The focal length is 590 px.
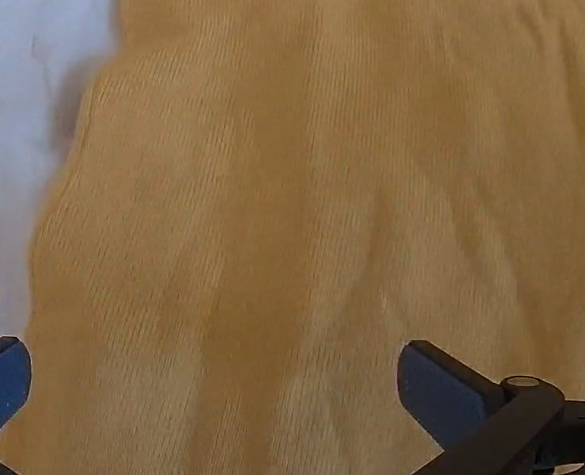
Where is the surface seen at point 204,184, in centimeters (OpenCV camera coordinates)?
(-2.8, -1.7, 18.4)

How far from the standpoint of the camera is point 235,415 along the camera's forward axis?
0.523ft

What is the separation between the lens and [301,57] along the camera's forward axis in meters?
0.20

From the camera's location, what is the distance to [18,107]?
192 millimetres

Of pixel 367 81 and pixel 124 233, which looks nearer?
pixel 124 233

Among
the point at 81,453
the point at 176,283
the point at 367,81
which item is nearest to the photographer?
the point at 81,453

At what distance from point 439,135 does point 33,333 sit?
0.475 ft

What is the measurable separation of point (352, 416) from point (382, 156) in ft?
0.27

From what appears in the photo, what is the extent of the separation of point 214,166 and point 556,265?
0.12 metres

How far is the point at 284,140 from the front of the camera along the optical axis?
0.620ft

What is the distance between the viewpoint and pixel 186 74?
0.641ft

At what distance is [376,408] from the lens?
0.539ft

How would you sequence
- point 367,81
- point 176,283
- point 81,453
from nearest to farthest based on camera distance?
point 81,453
point 176,283
point 367,81

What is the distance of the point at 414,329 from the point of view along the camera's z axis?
17.2cm

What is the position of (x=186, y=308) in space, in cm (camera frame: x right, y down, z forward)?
(-3.1, 2.1, 16.9)

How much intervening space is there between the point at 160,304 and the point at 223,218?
0.03 meters

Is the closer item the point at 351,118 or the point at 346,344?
the point at 346,344

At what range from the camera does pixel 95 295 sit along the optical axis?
16.5 cm

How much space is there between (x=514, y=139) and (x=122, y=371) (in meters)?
0.15

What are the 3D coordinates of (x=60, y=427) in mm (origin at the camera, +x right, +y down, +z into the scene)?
(-65, 55, 154)

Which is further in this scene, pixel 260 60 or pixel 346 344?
pixel 260 60

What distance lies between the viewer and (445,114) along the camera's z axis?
193 millimetres

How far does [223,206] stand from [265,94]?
0.138ft
